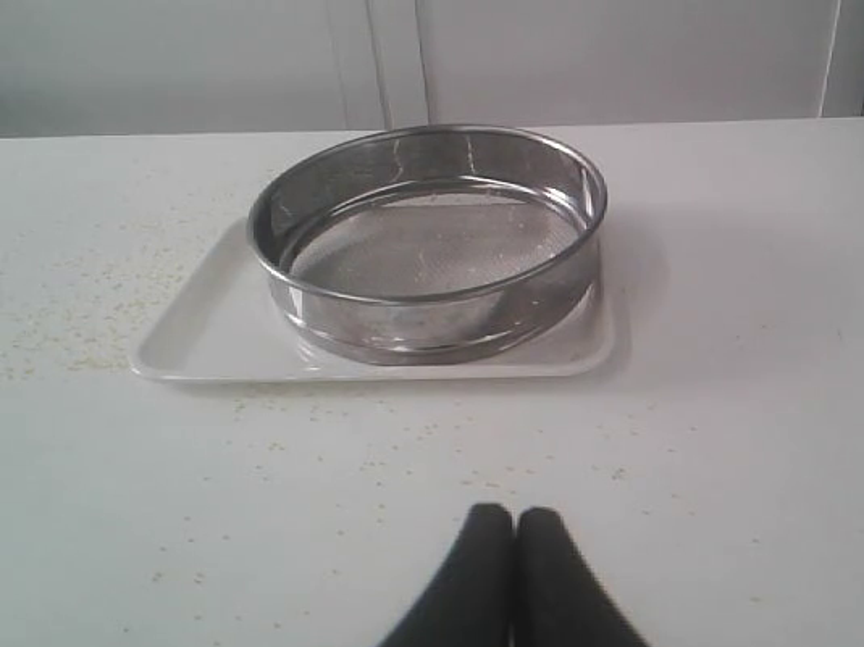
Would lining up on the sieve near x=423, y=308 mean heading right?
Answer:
Nope
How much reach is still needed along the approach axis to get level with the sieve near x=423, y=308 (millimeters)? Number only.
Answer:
262
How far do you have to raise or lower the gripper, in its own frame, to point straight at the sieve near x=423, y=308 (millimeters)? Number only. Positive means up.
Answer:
-41
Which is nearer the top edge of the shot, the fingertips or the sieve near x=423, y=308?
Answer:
The sieve near x=423, y=308
